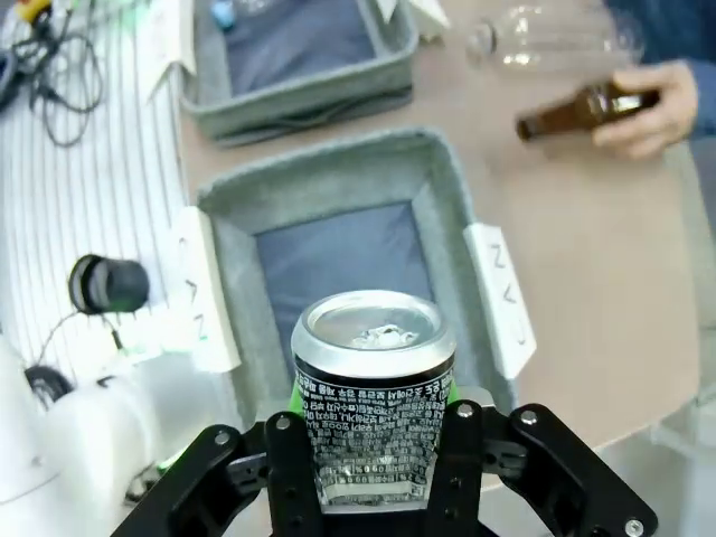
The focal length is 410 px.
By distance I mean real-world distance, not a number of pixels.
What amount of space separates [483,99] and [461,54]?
6.2 centimetres

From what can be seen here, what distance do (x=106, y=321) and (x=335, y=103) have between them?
459 mm

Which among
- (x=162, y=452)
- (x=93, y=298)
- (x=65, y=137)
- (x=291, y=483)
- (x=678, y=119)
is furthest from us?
(x=65, y=137)

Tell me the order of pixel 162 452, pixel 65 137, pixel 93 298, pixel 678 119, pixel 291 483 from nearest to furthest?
pixel 291 483 < pixel 678 119 < pixel 162 452 < pixel 93 298 < pixel 65 137

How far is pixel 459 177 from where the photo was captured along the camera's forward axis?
0.311 m

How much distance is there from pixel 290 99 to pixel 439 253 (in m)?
0.202

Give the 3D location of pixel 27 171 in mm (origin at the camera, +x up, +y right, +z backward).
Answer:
(189, -597, -546)

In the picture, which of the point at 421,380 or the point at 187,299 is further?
the point at 187,299

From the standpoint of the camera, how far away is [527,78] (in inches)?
16.37

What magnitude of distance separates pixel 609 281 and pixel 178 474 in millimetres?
468

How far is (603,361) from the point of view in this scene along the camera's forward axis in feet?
1.337

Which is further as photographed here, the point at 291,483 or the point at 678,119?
the point at 678,119

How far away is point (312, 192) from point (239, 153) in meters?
0.102

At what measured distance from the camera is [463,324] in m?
0.385

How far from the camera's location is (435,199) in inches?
15.08

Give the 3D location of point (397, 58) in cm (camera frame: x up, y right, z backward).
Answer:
(18.6, 3.4, -31.4)

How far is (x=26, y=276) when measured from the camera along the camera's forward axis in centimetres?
54.5

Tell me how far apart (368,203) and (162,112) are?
392 millimetres

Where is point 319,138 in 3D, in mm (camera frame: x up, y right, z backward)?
(144, -40, -409)

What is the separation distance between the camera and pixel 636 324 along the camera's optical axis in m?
0.410

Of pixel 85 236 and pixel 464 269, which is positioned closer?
pixel 464 269

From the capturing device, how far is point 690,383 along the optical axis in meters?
0.411

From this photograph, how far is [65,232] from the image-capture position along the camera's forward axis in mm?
548
